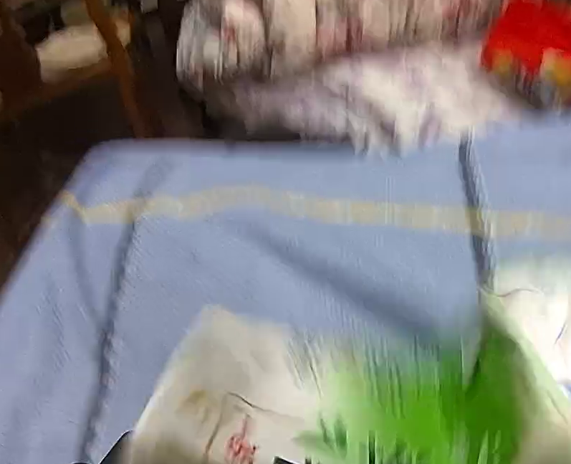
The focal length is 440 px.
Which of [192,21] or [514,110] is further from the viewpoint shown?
[192,21]

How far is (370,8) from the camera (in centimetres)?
67.3

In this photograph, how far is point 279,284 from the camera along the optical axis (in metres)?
0.165

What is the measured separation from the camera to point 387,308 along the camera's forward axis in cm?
14.8

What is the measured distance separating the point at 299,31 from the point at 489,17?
1.484 ft

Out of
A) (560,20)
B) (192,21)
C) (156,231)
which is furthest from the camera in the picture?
(192,21)

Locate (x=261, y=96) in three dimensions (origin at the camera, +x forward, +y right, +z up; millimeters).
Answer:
(765, -51, 239)

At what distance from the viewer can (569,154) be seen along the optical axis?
19.5cm

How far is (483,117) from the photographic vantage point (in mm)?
512

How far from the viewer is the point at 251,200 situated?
0.200 m

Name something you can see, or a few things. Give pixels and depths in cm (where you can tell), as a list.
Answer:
- crushed green-and-white tea carton (396, 444)
- wooden chair (37, 13)
- blue blanket (324, 244): 17.2 cm

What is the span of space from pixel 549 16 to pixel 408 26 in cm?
27.1

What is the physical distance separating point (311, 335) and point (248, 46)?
621mm

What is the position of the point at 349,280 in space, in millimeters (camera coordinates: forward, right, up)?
(158, 23, -18)

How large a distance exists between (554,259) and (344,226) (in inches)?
3.42

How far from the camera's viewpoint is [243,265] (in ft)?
0.573

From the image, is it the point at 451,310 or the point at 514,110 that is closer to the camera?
the point at 451,310

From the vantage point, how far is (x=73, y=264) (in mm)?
196
